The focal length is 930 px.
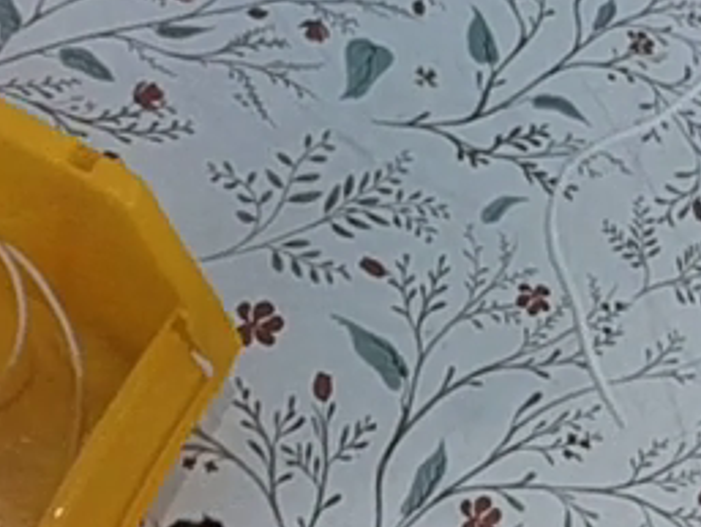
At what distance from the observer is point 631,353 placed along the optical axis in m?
0.345

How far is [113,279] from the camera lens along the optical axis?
24.8 centimetres

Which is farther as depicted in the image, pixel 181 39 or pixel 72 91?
pixel 181 39

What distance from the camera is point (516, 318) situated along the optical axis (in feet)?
1.109

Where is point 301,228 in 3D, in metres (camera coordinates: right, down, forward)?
(-0.017, -0.012, 0.328)

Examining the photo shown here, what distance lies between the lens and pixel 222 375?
0.865 feet

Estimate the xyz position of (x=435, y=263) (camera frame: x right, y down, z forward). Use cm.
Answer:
(3.1, 0.0, 33.8)

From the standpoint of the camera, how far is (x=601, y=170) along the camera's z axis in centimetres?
38.2

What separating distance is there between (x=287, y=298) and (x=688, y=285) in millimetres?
169

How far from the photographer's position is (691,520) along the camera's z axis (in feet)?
1.046

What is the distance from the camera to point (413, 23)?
15.21 inches

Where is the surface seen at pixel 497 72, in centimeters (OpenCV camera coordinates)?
(6.3, -8.2, 39.0)

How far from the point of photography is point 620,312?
352 millimetres

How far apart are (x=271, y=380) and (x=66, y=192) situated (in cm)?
10.1

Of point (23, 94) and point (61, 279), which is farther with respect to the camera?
point (23, 94)

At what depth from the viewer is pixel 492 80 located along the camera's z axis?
0.386 metres

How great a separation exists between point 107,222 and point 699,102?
305 mm

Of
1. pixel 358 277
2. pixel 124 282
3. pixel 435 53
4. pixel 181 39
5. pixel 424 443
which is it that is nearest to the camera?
pixel 124 282

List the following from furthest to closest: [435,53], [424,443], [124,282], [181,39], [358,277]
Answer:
[435,53]
[181,39]
[358,277]
[424,443]
[124,282]

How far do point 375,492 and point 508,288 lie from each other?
0.096m

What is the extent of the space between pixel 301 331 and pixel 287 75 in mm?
105

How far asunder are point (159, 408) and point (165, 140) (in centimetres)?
11.6

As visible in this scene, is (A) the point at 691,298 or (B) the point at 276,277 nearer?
(B) the point at 276,277
